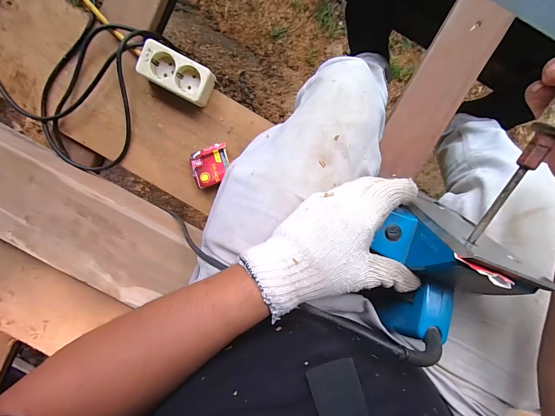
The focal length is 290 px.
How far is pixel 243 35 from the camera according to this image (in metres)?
1.378

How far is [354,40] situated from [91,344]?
739 mm

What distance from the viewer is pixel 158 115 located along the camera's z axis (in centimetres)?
48.3

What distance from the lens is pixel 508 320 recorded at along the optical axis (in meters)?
0.307

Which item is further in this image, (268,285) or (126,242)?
(126,242)

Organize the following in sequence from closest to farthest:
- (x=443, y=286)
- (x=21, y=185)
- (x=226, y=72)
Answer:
(x=443, y=286) < (x=21, y=185) < (x=226, y=72)

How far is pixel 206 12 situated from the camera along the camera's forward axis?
55.33 inches

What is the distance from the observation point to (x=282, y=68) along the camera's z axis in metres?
1.367

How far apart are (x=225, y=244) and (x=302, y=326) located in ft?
0.388

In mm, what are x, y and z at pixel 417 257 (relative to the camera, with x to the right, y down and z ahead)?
(133, 47, 275)

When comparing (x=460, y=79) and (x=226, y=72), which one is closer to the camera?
(x=460, y=79)

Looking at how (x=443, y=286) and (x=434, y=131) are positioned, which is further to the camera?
(x=434, y=131)

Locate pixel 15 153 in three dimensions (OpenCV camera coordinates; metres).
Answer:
(-0.405, -0.084, 0.447)

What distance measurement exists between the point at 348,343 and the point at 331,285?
0.052 meters

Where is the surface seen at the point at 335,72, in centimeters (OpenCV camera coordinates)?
(7.3, -17.1, 36.5)

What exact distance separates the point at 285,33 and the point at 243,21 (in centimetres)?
21.4

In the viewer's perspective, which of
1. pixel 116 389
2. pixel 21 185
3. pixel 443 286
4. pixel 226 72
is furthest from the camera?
pixel 226 72

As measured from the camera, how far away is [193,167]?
472mm

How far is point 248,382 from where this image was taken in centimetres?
22.1

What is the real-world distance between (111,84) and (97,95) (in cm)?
3.2

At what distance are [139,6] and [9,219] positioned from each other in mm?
407

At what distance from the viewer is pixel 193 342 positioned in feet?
0.744

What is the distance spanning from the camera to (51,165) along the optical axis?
18.33 inches
